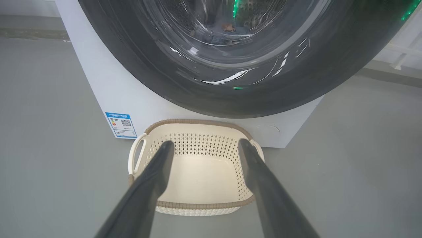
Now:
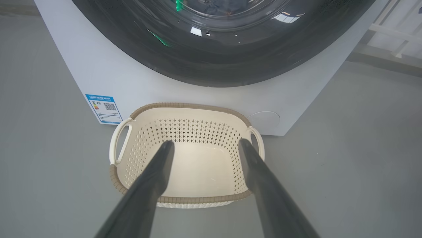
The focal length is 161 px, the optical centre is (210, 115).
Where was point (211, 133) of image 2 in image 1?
[216, 146]
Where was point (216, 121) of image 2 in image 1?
[220, 135]
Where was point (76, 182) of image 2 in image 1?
[95, 191]
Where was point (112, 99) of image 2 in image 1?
[128, 117]
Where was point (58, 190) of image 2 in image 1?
[79, 198]
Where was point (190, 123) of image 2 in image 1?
[196, 137]
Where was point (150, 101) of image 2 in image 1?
[162, 118]
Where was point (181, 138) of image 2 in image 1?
[189, 151]
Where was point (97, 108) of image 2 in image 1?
[114, 124]
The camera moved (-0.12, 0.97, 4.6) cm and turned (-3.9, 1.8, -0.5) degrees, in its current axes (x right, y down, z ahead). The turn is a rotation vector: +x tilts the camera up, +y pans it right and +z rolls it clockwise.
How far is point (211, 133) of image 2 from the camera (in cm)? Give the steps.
Match in image 1: (216, 146)
Lens distortion: small
With the camera's turn undone = (216, 146) rotated by (3.9, -1.8, 0.5) degrees = (211, 135)
Parallax in y = 135 - 133 = 2 px, too small to triangulate
Estimated depth: about 44.7 cm
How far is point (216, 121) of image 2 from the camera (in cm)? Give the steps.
Match in image 1: (220, 135)
Lens distortion: small
With the camera's turn undone = (220, 135) rotated by (3.9, -1.8, 0.5) degrees = (215, 124)
Parallax in y = 124 - 121 = 3 px, too small to triangulate
Estimated depth: about 41.9 cm
